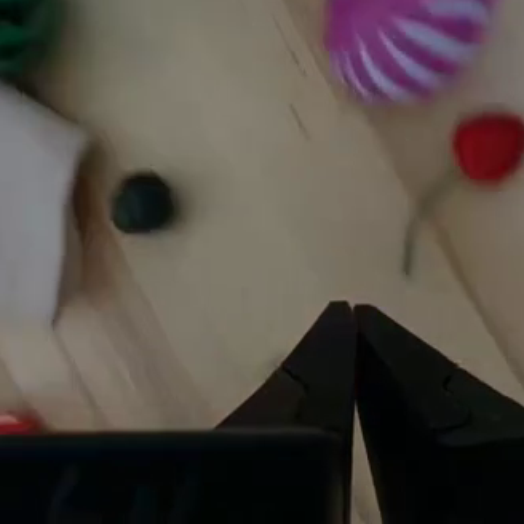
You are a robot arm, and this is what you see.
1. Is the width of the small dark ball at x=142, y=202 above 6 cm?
No
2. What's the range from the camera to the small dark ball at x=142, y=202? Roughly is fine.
20 cm
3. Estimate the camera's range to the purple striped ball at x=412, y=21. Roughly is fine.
14 cm
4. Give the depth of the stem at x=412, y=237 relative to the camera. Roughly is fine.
19 cm
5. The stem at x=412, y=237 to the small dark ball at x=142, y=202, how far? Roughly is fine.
10 cm
